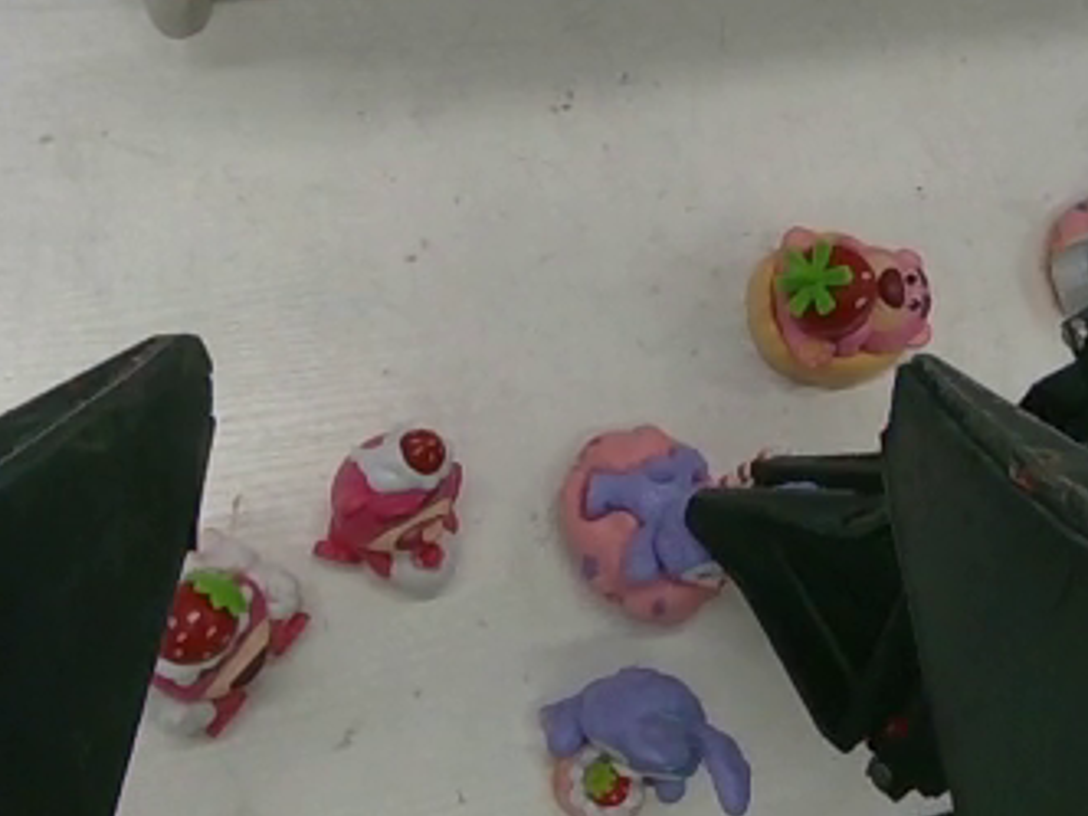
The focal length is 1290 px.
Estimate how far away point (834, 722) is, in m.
0.326
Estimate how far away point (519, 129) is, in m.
0.462
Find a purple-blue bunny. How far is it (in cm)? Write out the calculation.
Location: (640, 712)
Edges: (637, 776), (677, 679)
Size in pixels = √((677 − 637)² + (776 − 679)²) = 105 px
Physical size ≈ 3.0 cm
Distance = focal length × physical size ÷ size in pixels = 1290 × 3.0 ÷ 105 = 36.9 cm
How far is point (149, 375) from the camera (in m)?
0.131
